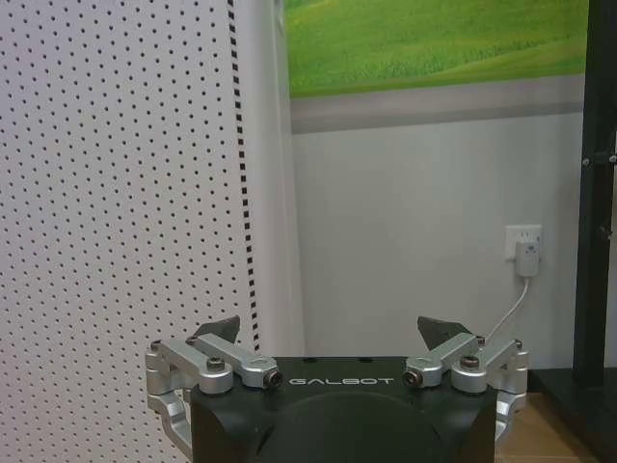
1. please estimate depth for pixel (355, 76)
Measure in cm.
88.9 centimeters.
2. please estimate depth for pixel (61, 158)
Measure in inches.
It's 17.1 inches away.
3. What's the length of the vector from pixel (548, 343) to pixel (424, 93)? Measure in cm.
I'd say 69.9 centimeters.
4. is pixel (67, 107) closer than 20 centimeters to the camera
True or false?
False
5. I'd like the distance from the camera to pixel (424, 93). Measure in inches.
Depth: 34.8 inches.
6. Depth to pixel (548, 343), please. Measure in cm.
95.6 centimeters from the camera.
